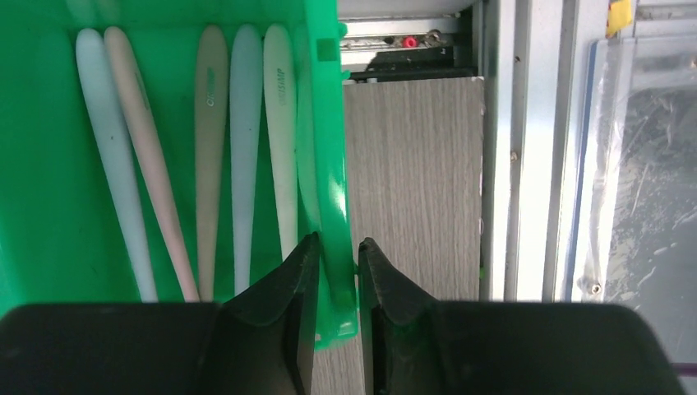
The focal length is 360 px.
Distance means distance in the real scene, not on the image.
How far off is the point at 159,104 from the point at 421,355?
6.81 inches

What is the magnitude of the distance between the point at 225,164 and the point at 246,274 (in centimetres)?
5.8

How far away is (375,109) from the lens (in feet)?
0.65

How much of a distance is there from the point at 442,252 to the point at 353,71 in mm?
131

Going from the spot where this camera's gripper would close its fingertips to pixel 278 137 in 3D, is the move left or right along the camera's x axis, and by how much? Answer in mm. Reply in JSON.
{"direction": "left", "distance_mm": 28}

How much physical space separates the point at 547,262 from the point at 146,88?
26.2 cm

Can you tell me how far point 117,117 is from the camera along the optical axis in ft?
0.52

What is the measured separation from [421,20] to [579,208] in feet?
0.53

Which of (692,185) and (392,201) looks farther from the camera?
(692,185)

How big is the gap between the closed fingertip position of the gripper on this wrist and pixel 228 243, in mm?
71

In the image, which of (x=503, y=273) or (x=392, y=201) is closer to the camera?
(x=392, y=201)

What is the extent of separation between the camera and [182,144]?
177 millimetres

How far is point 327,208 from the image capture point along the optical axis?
12.8cm

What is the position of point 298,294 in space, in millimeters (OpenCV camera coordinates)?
(-12, 24, 91)

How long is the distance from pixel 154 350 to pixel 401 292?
6.3cm

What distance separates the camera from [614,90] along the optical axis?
0.22 metres

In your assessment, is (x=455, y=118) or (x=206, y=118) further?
(x=455, y=118)

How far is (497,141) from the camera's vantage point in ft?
0.70

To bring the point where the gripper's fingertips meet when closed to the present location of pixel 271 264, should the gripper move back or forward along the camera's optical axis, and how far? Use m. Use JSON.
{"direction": "forward", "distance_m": 0.052}

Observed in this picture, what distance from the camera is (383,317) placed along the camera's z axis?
7.8 cm

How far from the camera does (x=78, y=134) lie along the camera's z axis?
0.16 metres

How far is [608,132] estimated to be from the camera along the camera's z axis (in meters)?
0.22

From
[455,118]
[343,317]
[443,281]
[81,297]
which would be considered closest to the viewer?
[343,317]

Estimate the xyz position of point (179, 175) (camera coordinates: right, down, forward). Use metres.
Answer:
(-0.084, -0.013, 0.180)

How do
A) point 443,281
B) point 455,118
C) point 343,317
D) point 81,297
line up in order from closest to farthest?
point 343,317, point 81,297, point 455,118, point 443,281

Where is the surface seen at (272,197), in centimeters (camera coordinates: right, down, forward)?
(-3.8, -0.3, 18.8)

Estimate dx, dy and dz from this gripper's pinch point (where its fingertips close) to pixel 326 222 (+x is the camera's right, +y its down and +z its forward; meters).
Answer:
(-0.003, -0.011, -0.021)
